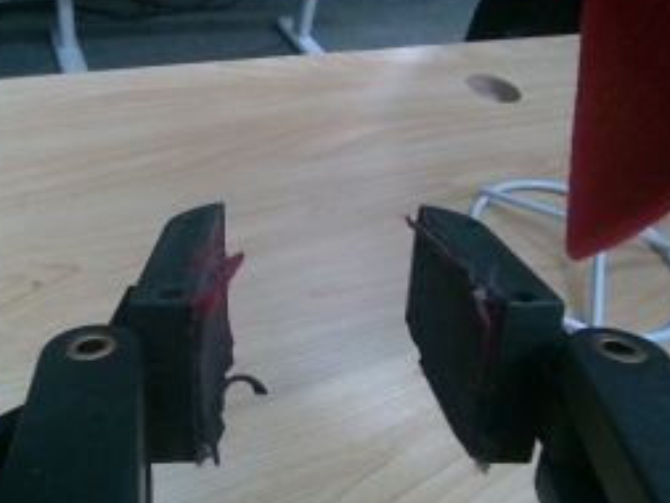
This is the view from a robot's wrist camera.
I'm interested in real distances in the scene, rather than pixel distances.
**How far from pixel x=289, y=287 is pixel x=242, y=64?**
approximately 24.5 centimetres

**Which is further off, pixel x=289, y=287 or pixel x=538, y=244?**
pixel x=538, y=244

**Between pixel x=242, y=64 and pixel x=509, y=480, what's closest to the camera?**
pixel x=509, y=480

**What's the depth to pixel x=223, y=25?**
approximately 186.9 centimetres

**Pixel x=41, y=398: less than 4 centimetres from camera?**
nope

**What's the depth of pixel x=541, y=390 in this frame?**
approximately 7.9 centimetres

